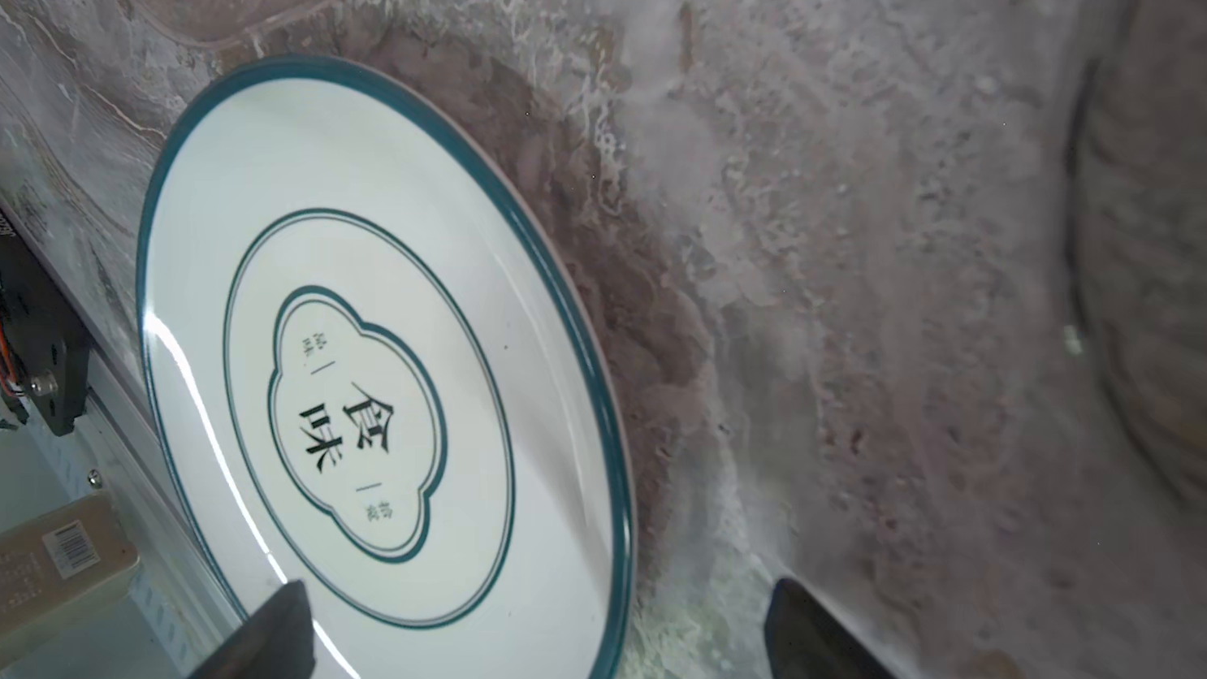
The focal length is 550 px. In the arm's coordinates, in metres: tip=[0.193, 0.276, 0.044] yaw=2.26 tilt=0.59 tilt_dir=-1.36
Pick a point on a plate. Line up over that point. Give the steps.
Plate: pixel (382, 391)
Going straight down, the gripper lands at: (583, 552)
Offset right in the picture ≈ -0.064 m
Offset up in the picture ≈ 0.018 m
Picture right, in the arm's axes = (cos(yaw), sin(yaw)) = (cos(2.26), sin(2.26)) = (-0.636, 0.772)
Picture up, in the arm's axes = (-sin(yaw), cos(yaw)) = (-0.772, -0.636)
Move = offset right × picture right + offset up × picture up = -0.064 × (-0.636, 0.772) + 0.018 × (-0.772, -0.636) = (0.027, -0.061) m
Goal = tip + move = (0.193, 0.276) + (0.027, -0.061) = (0.220, 0.215) m
Distance to move = √(0.027² + (-0.061)²) = 0.067 m
Lined up before the move (within 0.02 m)? 0.067 ≥ 0.02, so no
